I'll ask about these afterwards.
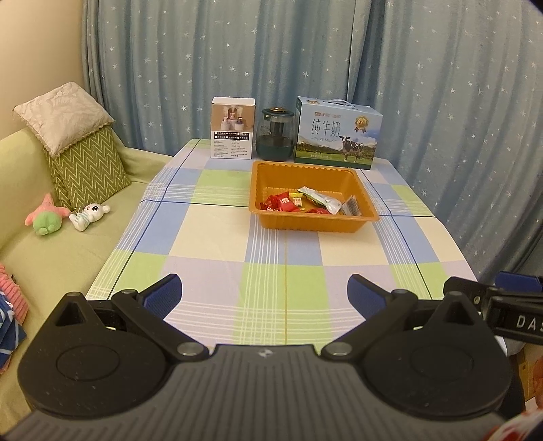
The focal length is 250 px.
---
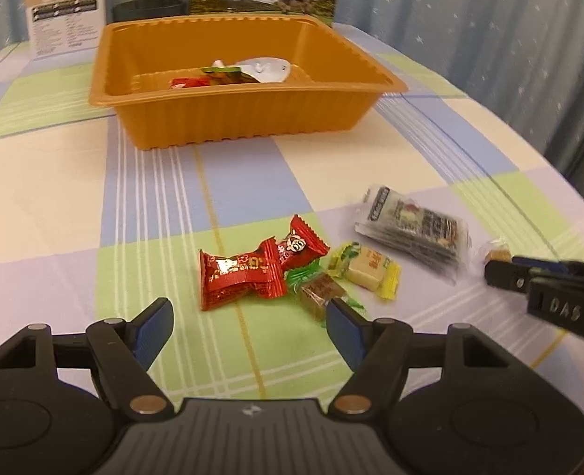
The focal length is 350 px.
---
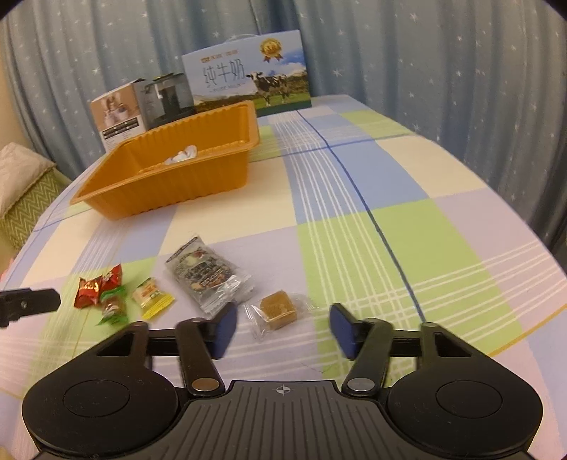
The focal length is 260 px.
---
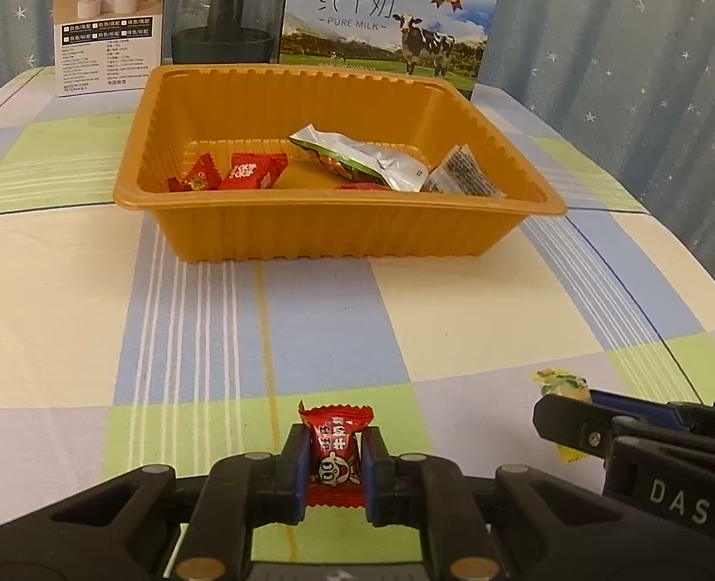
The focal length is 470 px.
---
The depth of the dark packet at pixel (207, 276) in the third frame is 19.3 centimeters.
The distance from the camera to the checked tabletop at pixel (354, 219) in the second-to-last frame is 24.6 centimeters.
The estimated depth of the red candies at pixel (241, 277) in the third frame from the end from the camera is 18.0 centimeters.
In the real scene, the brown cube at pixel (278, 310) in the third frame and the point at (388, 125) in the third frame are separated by 40.4 centimeters, point to point.
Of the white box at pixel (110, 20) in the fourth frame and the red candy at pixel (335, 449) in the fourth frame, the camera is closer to the red candy.
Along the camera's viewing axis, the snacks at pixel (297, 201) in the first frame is 59.4 centimeters out.
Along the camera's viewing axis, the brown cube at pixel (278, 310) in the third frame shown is 17.3 centimeters out.
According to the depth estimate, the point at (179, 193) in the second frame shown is 24.0 centimeters from the camera.
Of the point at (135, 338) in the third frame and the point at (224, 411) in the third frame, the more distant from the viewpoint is the point at (135, 338) in the third frame.
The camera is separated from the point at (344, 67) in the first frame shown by 77.8 centimeters.
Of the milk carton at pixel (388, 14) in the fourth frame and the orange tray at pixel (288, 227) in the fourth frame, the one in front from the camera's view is the orange tray.
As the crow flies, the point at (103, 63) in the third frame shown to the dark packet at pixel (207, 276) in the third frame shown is 114.0 centimeters.
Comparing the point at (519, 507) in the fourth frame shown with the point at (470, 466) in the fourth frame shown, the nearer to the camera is the point at (519, 507) in the fourth frame shown.
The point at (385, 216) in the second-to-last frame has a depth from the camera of 24.3 centimeters.
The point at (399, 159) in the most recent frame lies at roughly 35.7 centimeters from the camera.
